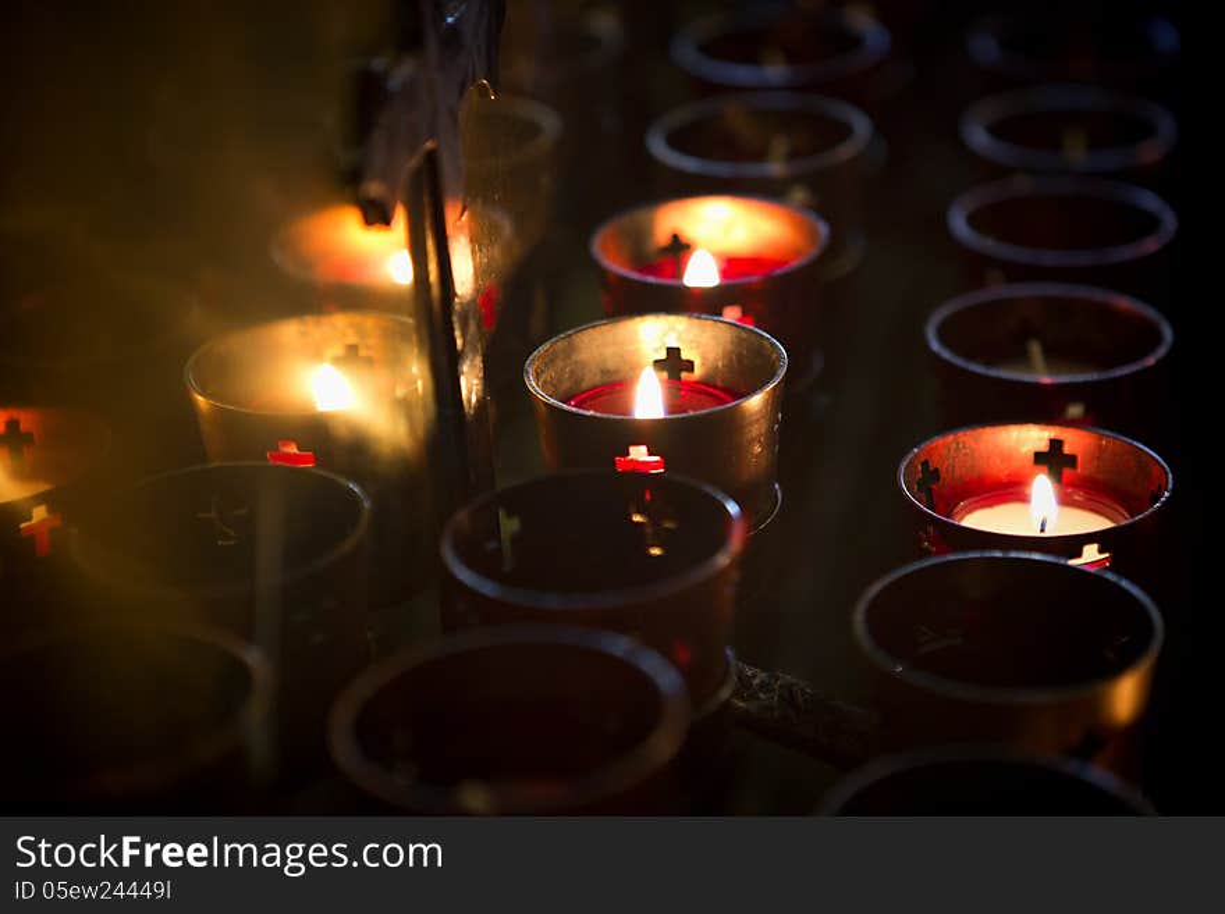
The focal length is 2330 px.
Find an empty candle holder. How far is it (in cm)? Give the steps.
Location: (514, 726)
Edges: (330, 732), (686, 718)
Size in the image = sqrt((686 - 330)^2 + (732 - 718)^2) = 356 px
Real size: about 6.1 cm
Distance = focal length * real size / size in the image = 2330 * 6.1 / 356 = 39.9 cm
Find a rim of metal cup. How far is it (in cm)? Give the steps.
Location: (494, 639)
Edges: (327, 731), (686, 706)
Size in the image = sqrt((686 - 327)^2 + (731 - 706)^2) = 360 px
Real size: about 5.9 cm
Distance = focal length * real size / size in the image = 2330 * 5.9 / 360 = 38.2 cm
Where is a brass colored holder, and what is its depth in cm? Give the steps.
Location: (1008, 653)
Edges: (855, 639), (1156, 661)
Size in the image = sqrt((1156 - 855)^2 + (661 - 639)^2) = 302 px
Real size: about 5.7 cm
Distance = focal length * real size / size in the image = 2330 * 5.7 / 302 = 44.0 cm
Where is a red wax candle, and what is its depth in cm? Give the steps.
Location: (671, 391)
Edges: (565, 401), (739, 395)
Size in the image = sqrt((739 - 565)^2 + (401 - 395)^2) = 174 px
Real size: about 3.9 cm
Distance = focal length * real size / size in the image = 2330 * 3.9 / 174 = 52.2 cm
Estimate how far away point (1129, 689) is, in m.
0.403
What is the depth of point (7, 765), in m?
0.426
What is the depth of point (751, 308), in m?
0.544
